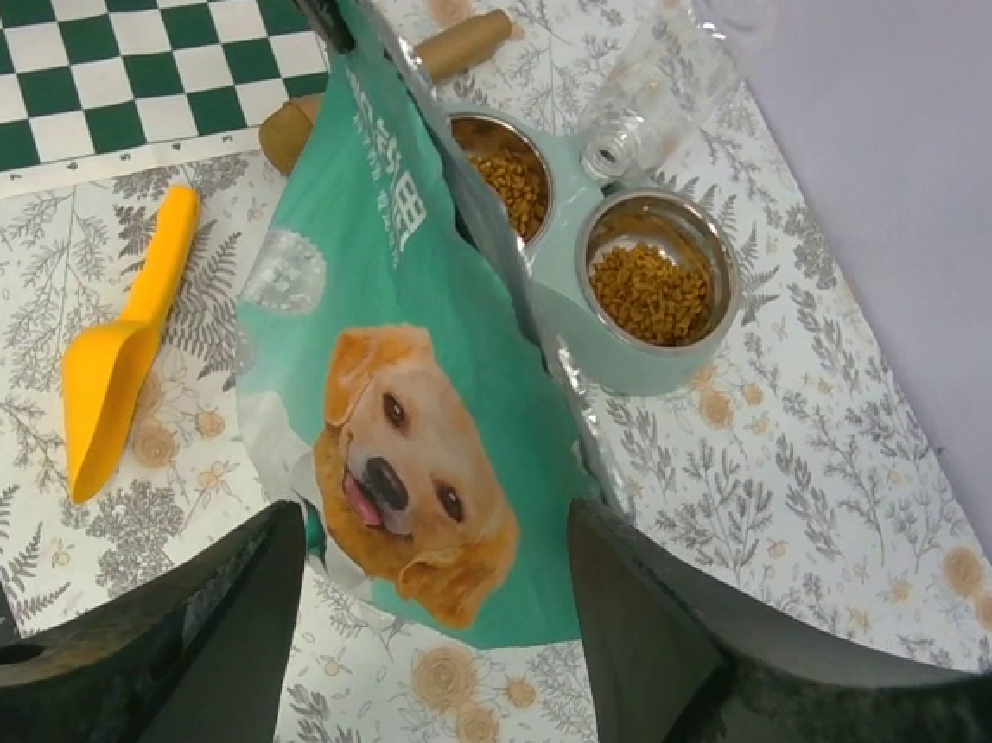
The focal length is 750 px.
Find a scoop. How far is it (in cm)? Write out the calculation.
Location: (109, 358)
Endpoints: (87, 329), (156, 353)
Size in pixels = √((156 - 87)² + (353 - 329)²) = 73 px
Physical size ≈ 4.7 cm
Distance = focal length · physical size / size in pixels = 750 · 4.7 / 73 = 48.3 cm
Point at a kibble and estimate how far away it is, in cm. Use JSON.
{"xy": [648, 289], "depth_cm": 58.3}
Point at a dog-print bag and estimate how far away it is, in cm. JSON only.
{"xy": [403, 410], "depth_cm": 25.7}
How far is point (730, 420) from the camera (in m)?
0.60
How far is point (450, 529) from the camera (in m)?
0.26
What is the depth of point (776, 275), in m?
0.64
